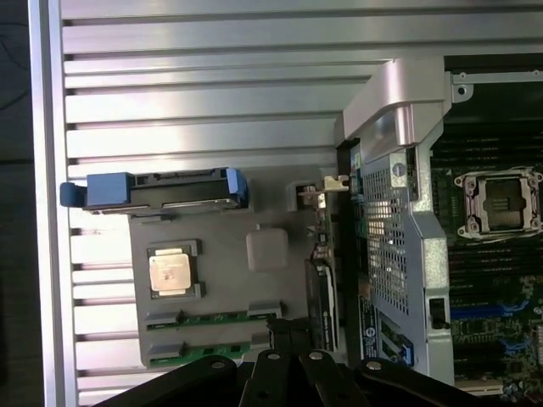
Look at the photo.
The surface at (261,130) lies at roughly 38.3 cm from the camera.
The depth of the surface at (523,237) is 36.7 cm.
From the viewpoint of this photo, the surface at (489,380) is 36.0 cm away.
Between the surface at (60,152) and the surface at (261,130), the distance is 23.0 cm.
